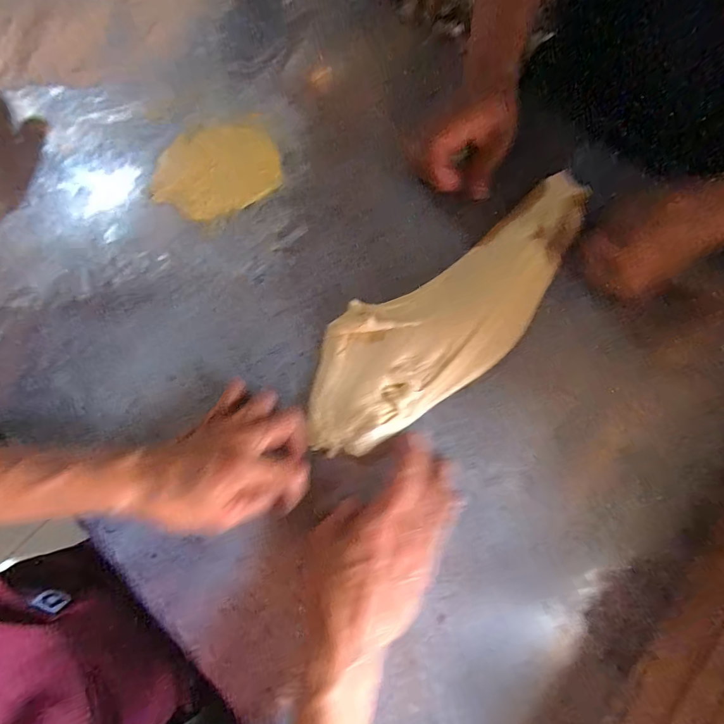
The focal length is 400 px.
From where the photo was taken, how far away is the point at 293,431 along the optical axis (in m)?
0.32

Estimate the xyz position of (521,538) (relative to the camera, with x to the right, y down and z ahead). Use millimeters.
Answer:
(130, 144, 324)

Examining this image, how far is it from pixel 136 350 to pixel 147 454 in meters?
0.11

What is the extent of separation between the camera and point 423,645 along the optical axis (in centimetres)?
29.6

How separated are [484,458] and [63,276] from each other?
422mm

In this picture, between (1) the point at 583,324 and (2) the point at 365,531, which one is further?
(1) the point at 583,324

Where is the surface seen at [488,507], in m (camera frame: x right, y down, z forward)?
(0.105, 0.121, 0.329)

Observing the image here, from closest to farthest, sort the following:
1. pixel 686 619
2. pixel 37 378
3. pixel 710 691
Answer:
1. pixel 710 691
2. pixel 686 619
3. pixel 37 378

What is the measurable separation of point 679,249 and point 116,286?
1.754 feet

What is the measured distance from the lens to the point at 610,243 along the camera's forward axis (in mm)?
389

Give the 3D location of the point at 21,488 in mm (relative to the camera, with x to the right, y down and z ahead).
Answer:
(-221, 82, 259)

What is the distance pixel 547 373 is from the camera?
0.37 meters

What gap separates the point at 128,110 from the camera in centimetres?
44.5

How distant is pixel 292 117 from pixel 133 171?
182 mm

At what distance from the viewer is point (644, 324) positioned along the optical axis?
0.37m

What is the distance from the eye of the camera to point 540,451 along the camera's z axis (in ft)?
1.14

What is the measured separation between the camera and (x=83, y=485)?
0.880 ft

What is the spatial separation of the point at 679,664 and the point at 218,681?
12.74 inches

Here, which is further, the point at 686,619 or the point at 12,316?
the point at 12,316

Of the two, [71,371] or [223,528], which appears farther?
[71,371]

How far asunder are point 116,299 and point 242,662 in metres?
0.33

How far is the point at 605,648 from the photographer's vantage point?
304 mm

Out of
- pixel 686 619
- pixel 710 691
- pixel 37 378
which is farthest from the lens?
pixel 37 378
